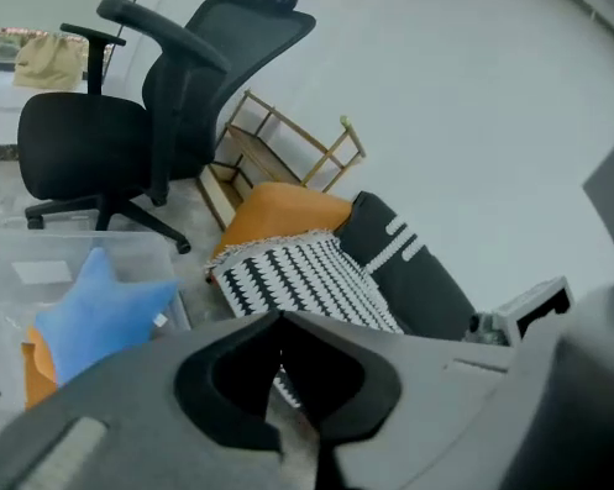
### depth of the point at (246,124) relative to the point at (262,216), how much more
The point at (246,124) sits 21.5 inches further back.

### depth of the point at (373,246) relative to the point at (351,344), how much more
The point at (373,246) sits 32.2 inches further back.

### depth of the point at (273,119) relative to the point at (433,83), how much more
The point at (273,119) sits 14.8 inches further back.

### Quick one: depth of the point at (404,249)?
About 33.1 inches.

